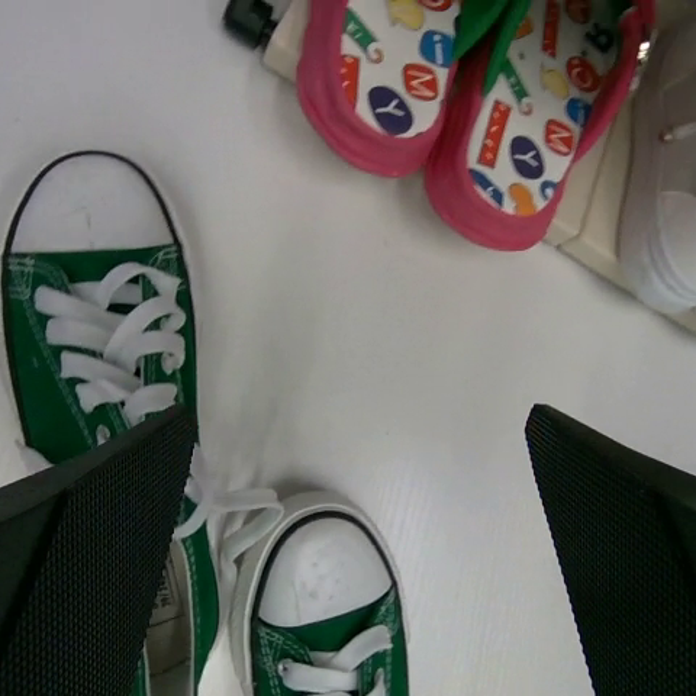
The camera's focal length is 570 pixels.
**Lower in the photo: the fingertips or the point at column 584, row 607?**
the point at column 584, row 607

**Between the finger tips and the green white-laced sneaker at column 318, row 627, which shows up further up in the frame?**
the finger tips

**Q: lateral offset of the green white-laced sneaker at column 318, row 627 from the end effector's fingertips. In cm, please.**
left 2 cm

